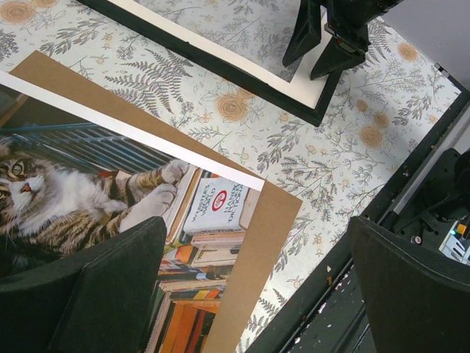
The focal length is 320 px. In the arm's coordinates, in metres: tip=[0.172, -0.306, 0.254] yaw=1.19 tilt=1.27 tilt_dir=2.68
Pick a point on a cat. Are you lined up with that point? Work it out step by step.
Cat: at (29, 201)
Where the gripper would land, going straight down: (208, 272)
Offset right in the image ≈ -0.202 m
Offset up in the image ≈ 0.068 m
Image right, in the arm's axes = (cos(yaw), sin(yaw)) = (cos(1.19), sin(1.19)) = (0.372, 0.928)
Image up, in the arm's axes = (-sin(yaw), cos(yaw)) = (-0.928, 0.372)
Move = offset right × image right + offset up × image up = -0.202 × (0.372, 0.928) + 0.068 × (-0.928, 0.372) = (-0.138, -0.162) m
Goal = tip + move = (0.172, -0.306) + (-0.138, -0.162) = (0.034, -0.468) m
Distance to move = √((-0.138)² + (-0.162)²) = 0.213 m
Lined up (within 0.02 m)? 0.213 ≥ 0.02, so no
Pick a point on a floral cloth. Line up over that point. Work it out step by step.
Floral cloth: at (331, 162)
Where the gripper would land, going straight down: (208, 272)
Offset right in the image ≈ 0.166 m
Offset up in the image ≈ 0.159 m
Image right, in the arm's axes = (cos(yaw), sin(yaw)) = (cos(1.19), sin(1.19)) = (0.372, 0.928)
Image up, in the arm's axes = (-sin(yaw), cos(yaw)) = (-0.928, 0.372)
Move = offset right × image right + offset up × image up = 0.166 × (0.372, 0.928) + 0.159 × (-0.928, 0.372) = (-0.086, 0.213) m
Goal = tip + move = (0.172, -0.306) + (-0.086, 0.213) = (0.086, -0.093) m
Distance to move = √((-0.086)² + 0.213²) = 0.230 m
Lined up already (within 0.02 m)? 0.230 ≥ 0.02, so no
